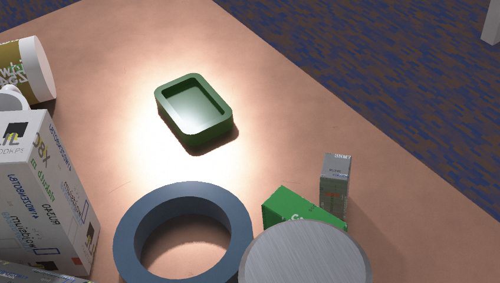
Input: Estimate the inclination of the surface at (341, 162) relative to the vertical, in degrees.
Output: Approximately 90 degrees
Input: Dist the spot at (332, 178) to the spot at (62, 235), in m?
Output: Approximately 0.20 m
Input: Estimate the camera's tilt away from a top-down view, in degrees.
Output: Approximately 44 degrees
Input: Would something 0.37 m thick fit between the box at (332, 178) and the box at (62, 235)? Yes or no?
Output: No
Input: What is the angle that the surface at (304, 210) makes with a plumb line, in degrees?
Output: Approximately 90 degrees
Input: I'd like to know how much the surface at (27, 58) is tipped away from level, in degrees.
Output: Approximately 34 degrees
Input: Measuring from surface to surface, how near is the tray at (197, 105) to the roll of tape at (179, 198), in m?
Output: Approximately 0.06 m
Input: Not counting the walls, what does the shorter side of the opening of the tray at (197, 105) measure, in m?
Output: Approximately 0.04 m
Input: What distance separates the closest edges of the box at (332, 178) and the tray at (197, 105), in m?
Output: Approximately 0.12 m
